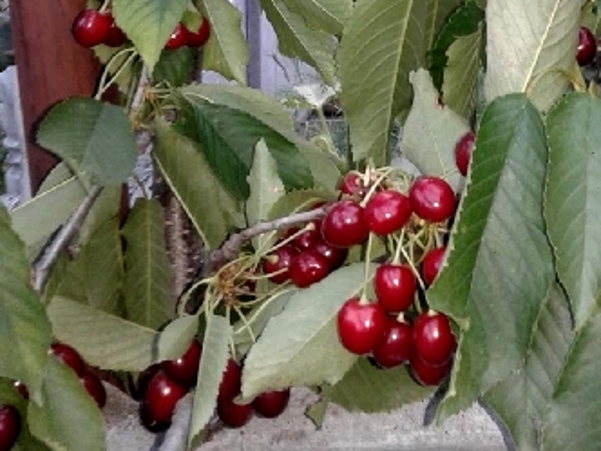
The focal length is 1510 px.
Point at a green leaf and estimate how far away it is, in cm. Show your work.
Pixel: (498, 250)
Endpoints: (469, 403), (520, 95)
Span in pixels = √((520 − 469)² + (403 − 95)²) = 312 px
Actual span ≈ 11.0 cm
Distance = focal length × actual span / span in pixels = 1510 × 11.0 / 312 = 53.2 cm
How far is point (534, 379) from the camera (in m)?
0.588
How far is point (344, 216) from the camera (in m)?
0.620
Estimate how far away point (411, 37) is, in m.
0.708
